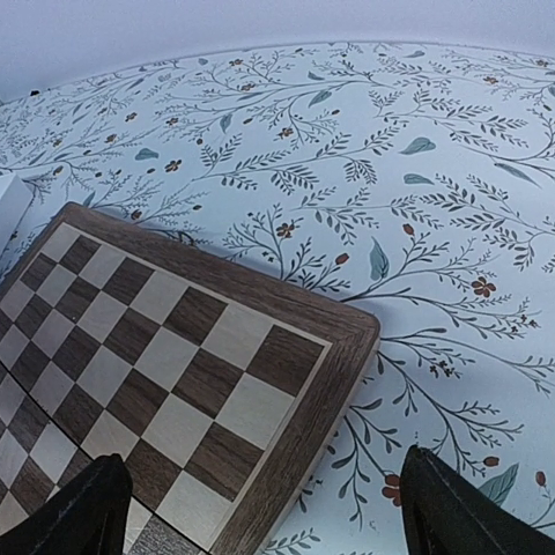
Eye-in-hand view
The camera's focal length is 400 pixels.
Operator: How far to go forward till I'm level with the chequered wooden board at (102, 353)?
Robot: about 0.123 meters
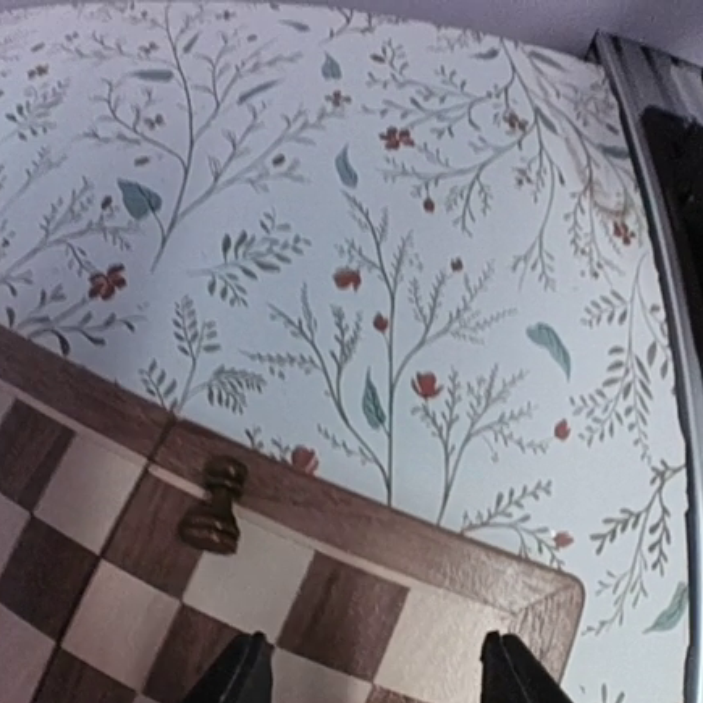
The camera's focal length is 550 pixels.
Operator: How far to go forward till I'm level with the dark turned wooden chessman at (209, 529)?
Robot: about 0.050 meters
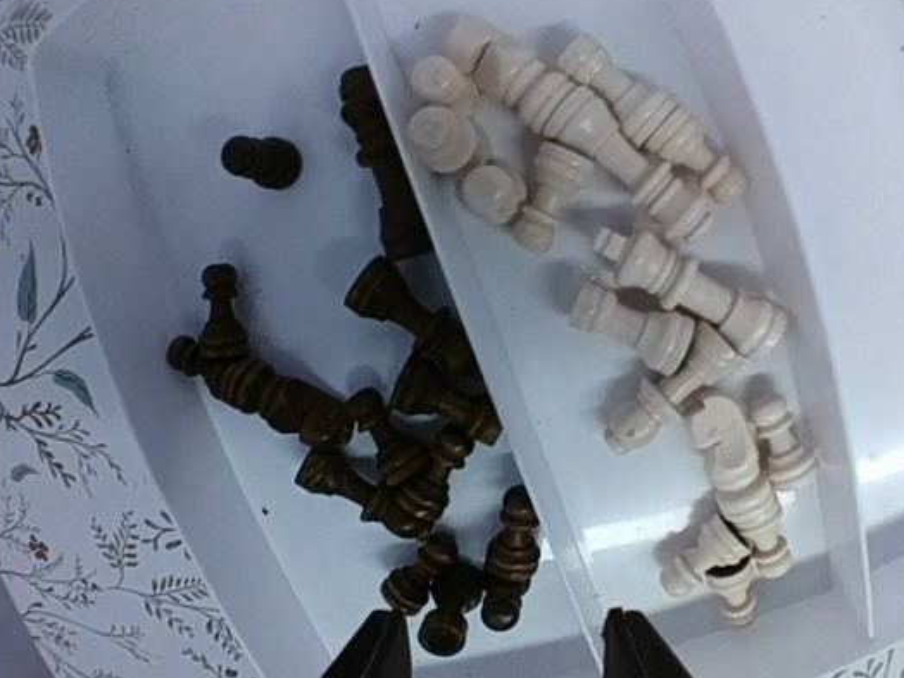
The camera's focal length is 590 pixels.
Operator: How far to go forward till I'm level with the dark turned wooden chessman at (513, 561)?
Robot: about 0.055 meters
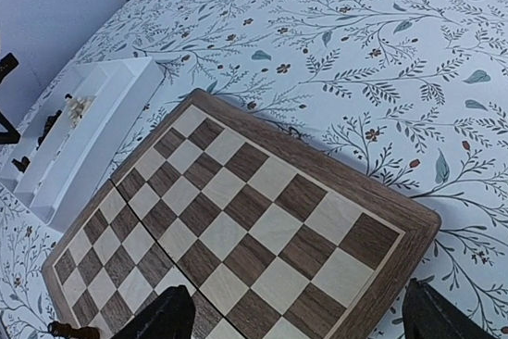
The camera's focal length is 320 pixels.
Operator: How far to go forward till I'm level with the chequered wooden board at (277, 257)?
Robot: about 0.093 meters
